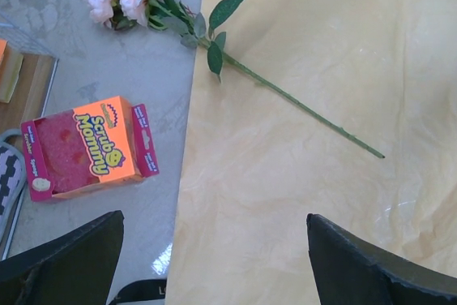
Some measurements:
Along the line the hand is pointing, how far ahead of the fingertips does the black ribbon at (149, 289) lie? 0.066m
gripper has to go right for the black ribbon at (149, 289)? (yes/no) no
